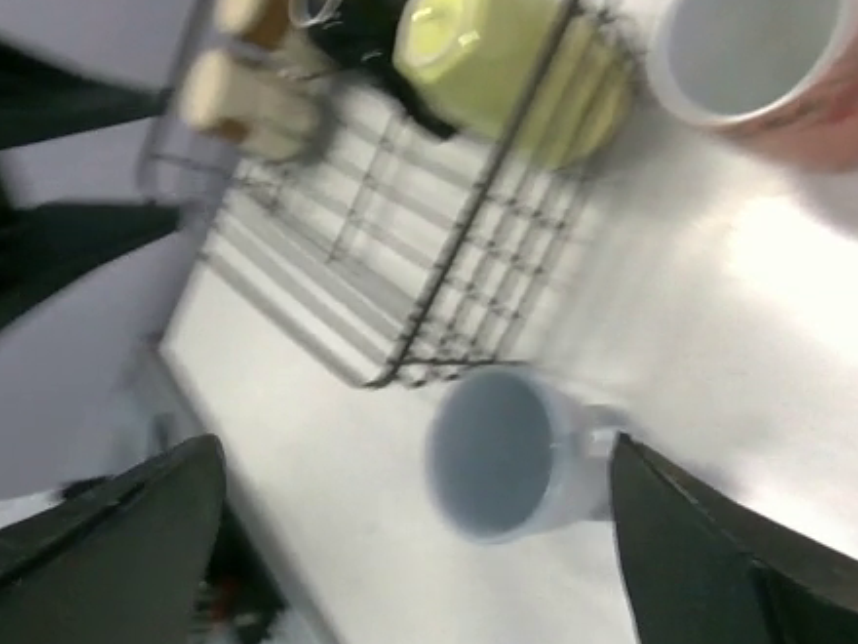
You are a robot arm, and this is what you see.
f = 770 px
Q1. Is the gripper located left or right of the dish rack located at (400, 252) in the camera view?
A1. right

Q2. Along the gripper's pointing axis, does a displacement of 31 inches leave the fingertips short of the plane level with the dish rack located at (400, 252)?
A2. no

